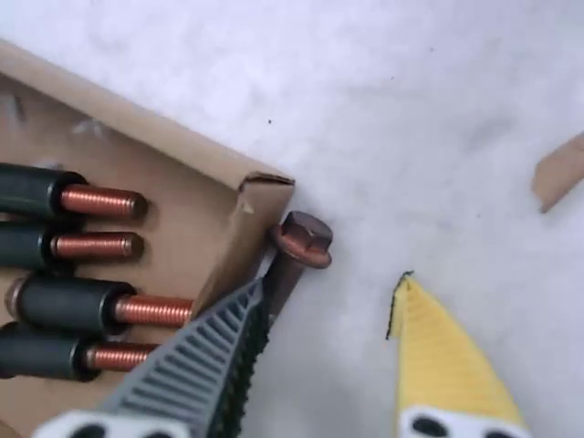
Find the distance between pixel (134,303) and the camera.
Looks like 151 mm.

Estimate the distance between the camera and pixel (26,169).
Somewhere near 155 mm.

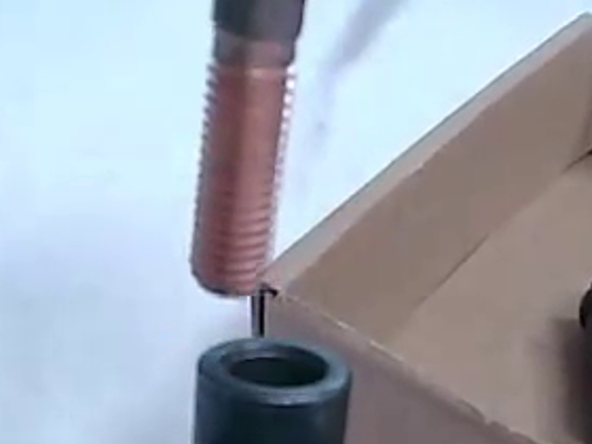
Find the distance between pixel (189,191) and the camera.
Looks like 300 mm.

Estimate the distance between the camera and pixel (375,309).
Somewhere near 230 mm.

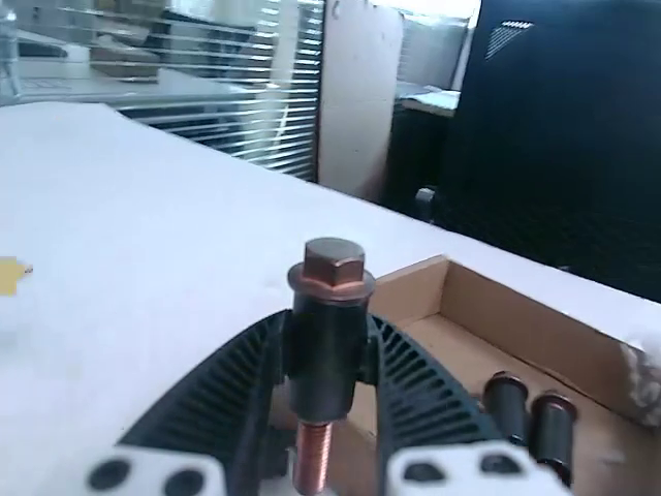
Find the distance between pixel (480,438) and the camera.
Looks like 83 mm.

Estimate the distance between the camera and pixel (397,390).
Somewhere near 97 mm.

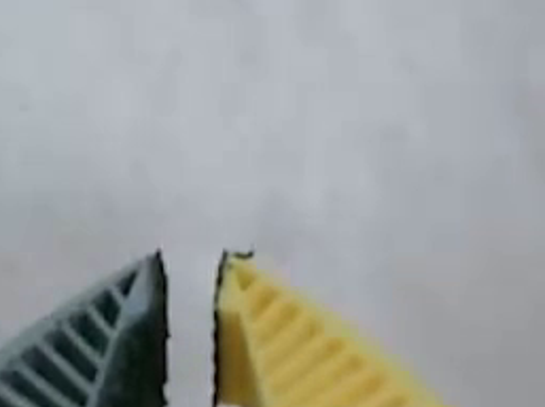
Find the distance between pixel (444,117) and the camera.
Looks like 181 mm.

Estimate the distance between the camera and pixel (168,20).
Somewhere near 187 mm.

